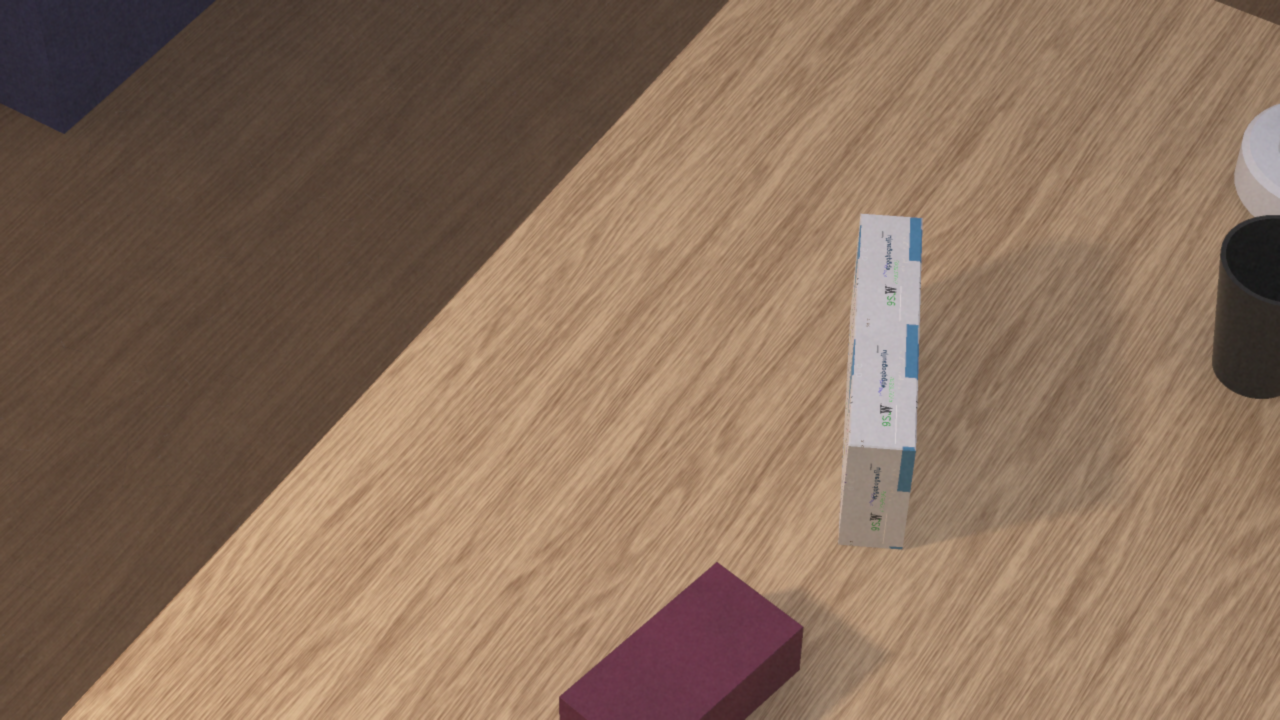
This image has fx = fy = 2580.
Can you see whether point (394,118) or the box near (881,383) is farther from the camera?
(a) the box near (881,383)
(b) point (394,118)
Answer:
(b)
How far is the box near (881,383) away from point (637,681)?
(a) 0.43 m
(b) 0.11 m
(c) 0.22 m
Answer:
(c)
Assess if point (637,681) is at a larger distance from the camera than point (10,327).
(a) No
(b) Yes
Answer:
(a)
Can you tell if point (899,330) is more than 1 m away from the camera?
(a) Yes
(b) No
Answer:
(a)
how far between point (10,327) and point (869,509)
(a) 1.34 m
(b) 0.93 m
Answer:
(a)
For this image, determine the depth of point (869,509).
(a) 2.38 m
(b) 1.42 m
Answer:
(b)
